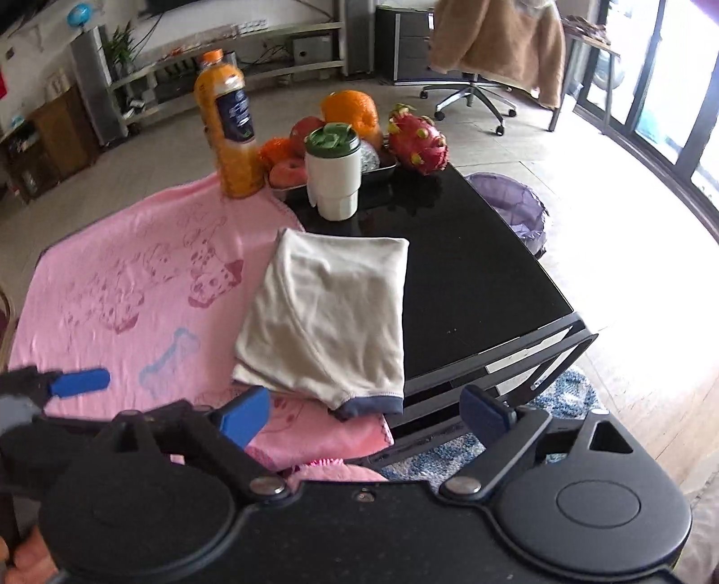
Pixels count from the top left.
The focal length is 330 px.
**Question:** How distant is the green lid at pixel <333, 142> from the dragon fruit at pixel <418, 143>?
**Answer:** approximately 20.3 centimetres

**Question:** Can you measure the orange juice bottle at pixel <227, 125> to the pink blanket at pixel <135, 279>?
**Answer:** approximately 29.8 centimetres

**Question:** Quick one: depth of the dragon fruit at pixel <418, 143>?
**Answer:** approximately 55.4 centimetres

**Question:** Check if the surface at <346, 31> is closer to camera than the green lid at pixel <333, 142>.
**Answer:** no

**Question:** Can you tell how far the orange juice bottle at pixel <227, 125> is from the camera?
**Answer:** approximately 45.6 centimetres

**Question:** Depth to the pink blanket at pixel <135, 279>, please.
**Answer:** approximately 46.3 centimetres

